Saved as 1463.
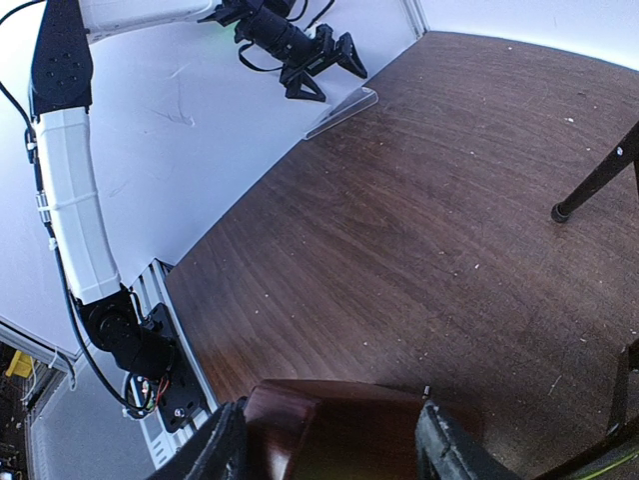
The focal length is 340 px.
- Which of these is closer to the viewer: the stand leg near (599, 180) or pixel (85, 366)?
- the stand leg near (599, 180)
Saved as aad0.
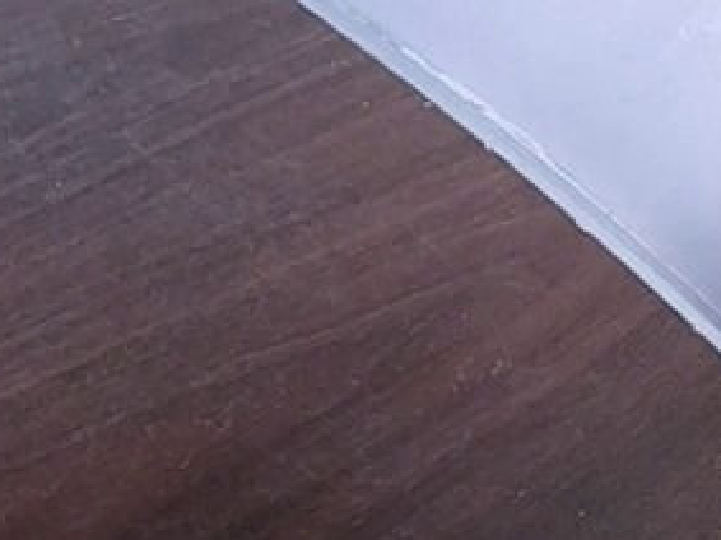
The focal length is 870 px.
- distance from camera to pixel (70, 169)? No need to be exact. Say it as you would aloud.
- thirty-two centimetres
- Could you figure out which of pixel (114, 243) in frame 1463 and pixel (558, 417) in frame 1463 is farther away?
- pixel (114, 243) in frame 1463
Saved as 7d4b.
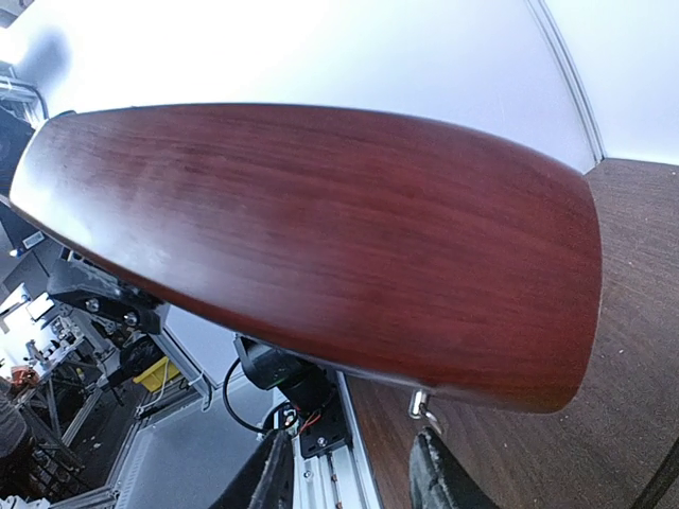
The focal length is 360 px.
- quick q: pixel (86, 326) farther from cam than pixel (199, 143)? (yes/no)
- yes
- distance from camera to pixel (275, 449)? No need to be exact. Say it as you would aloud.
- eight centimetres
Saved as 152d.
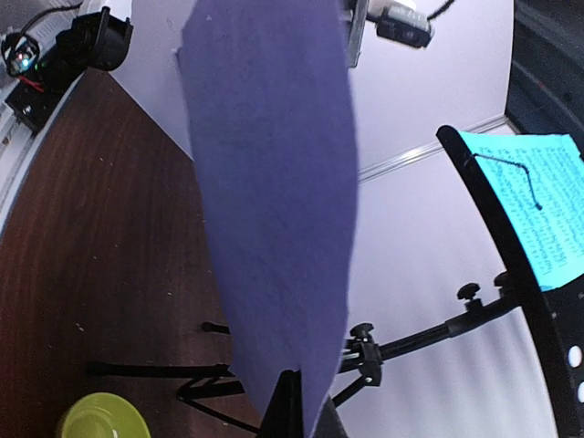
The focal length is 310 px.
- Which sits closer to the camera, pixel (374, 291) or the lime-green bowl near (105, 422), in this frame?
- the lime-green bowl near (105, 422)
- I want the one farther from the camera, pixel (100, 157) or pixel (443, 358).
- pixel (443, 358)
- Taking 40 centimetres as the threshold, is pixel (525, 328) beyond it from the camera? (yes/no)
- yes
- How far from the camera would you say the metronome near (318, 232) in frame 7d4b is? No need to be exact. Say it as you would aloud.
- eight centimetres
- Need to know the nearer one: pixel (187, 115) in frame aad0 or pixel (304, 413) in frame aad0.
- pixel (304, 413) in frame aad0
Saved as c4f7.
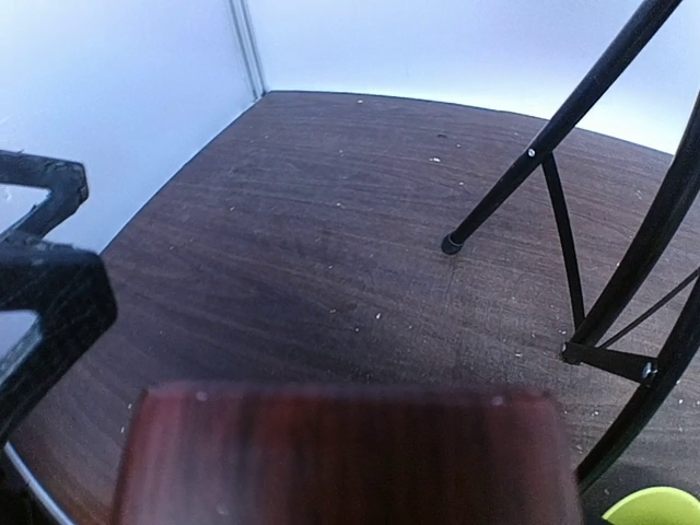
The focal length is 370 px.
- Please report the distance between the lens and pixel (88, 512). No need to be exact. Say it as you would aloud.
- twenty centimetres
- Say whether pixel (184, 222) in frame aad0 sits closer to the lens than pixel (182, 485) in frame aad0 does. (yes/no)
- no
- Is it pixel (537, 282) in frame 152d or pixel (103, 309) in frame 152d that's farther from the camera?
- pixel (103, 309) in frame 152d
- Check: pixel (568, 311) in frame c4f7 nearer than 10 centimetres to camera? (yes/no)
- no
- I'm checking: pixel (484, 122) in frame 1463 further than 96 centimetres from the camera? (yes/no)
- no
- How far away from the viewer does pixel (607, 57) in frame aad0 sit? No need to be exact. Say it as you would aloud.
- thirty-seven centimetres
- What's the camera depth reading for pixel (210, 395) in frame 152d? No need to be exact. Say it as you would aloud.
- thirty-seven centimetres
